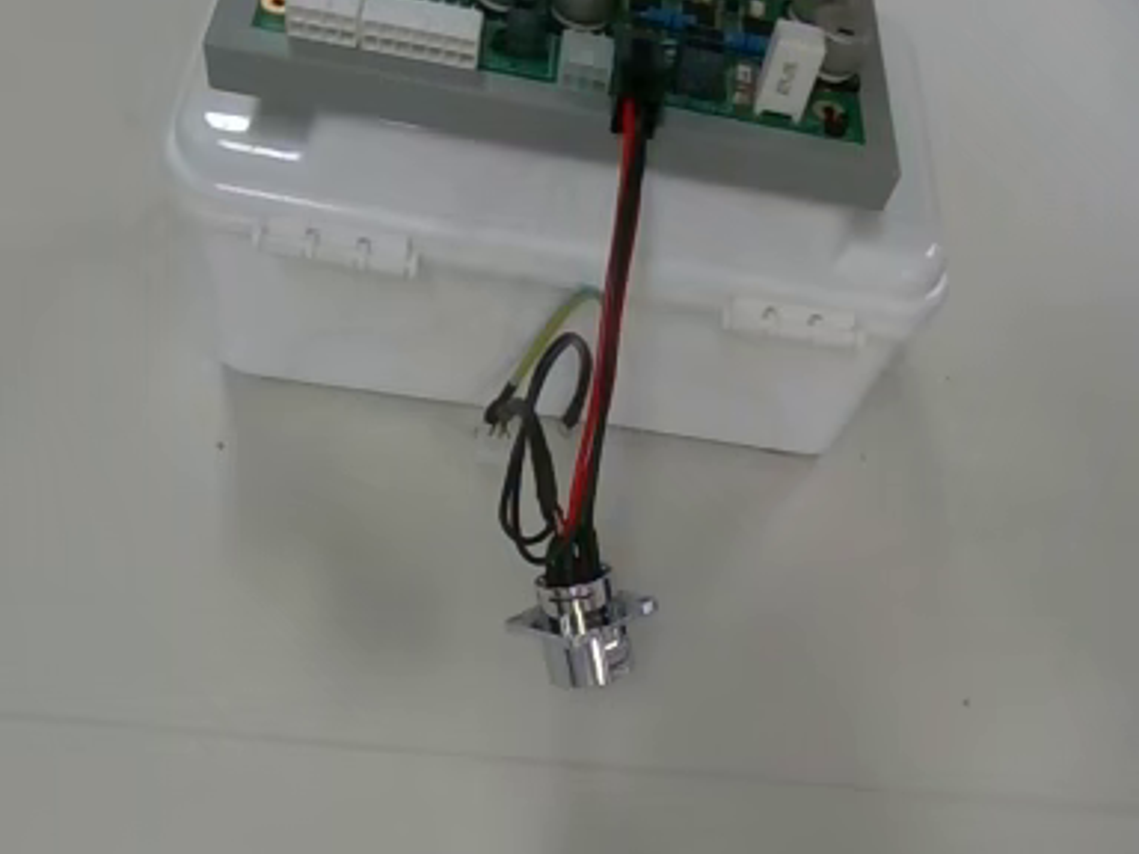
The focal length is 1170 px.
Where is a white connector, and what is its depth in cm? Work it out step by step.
Position in the image: (309, 10)
Edges: (286, 3), (359, 15)
Span in pixels = sqrt((359 - 286)^2 + (15 - 3)^2) = 74 px
Real span: about 1.9 cm
Distance = focal length * real span / span in pixels = 1170 * 1.9 / 74 = 30.0 cm
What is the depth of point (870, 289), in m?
0.371
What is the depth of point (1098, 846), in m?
0.413
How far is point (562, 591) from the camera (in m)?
0.321
